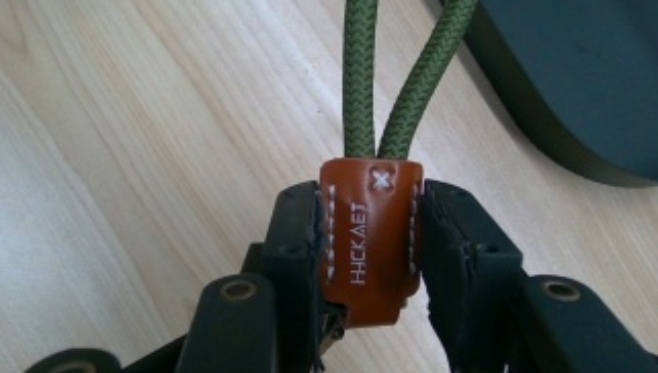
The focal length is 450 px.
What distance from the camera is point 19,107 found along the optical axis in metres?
0.206

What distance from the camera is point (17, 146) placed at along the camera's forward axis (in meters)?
0.204

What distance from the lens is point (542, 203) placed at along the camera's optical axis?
21.7 cm

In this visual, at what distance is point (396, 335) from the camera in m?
0.207

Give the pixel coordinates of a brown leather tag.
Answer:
[367, 244]

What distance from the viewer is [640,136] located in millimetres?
222

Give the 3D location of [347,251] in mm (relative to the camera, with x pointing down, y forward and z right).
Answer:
(12, 85, 4)

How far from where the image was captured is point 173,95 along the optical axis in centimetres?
21.1

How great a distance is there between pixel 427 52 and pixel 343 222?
0.127 ft

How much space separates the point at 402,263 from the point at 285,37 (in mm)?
160

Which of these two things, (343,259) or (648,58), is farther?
(648,58)

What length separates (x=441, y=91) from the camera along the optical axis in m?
0.219

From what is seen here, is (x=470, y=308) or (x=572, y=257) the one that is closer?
(x=470, y=308)

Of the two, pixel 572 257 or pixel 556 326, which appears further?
pixel 572 257

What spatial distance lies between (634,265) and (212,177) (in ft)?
0.690

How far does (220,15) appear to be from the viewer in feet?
0.708

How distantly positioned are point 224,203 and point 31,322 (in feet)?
0.326

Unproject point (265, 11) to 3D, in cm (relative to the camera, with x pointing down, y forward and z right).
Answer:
(-8.5, 21.7, -3.1)
